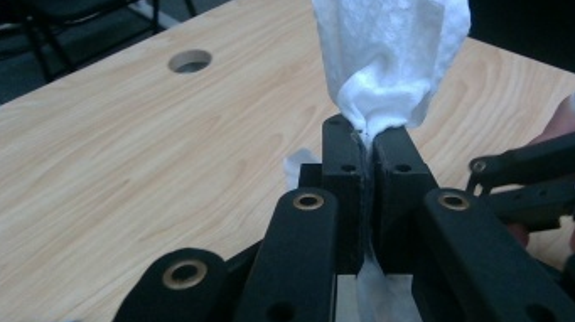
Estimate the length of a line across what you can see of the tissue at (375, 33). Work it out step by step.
Physical span: about 4.1 cm
Endpoints: (321, 43), (469, 17)
Apparent span = sqrt((469 - 321)^2 + (43 - 17)^2) = 150 px
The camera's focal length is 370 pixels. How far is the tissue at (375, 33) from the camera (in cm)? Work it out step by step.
Depth = focal length * physical span / apparent span = 370 * 4.1 / 150 = 10.1 cm
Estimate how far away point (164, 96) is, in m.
0.376
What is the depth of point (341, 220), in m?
0.081
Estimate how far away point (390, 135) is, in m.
0.095
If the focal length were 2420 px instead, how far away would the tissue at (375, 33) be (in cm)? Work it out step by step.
Depth = focal length * physical span / apparent span = 2420 * 4.1 / 150 = 66.1 cm
